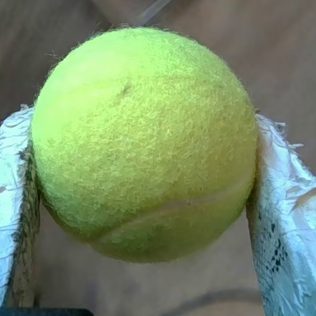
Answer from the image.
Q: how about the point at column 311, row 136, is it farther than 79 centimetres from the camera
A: no
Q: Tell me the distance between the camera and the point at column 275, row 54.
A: 58.4 centimetres
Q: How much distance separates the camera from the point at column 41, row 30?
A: 52.7 centimetres
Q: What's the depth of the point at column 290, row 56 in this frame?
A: 58.8 centimetres
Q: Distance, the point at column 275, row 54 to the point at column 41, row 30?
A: 33.6 centimetres
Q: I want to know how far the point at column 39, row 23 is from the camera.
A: 52.6 centimetres
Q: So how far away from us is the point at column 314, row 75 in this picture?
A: 59.6 centimetres
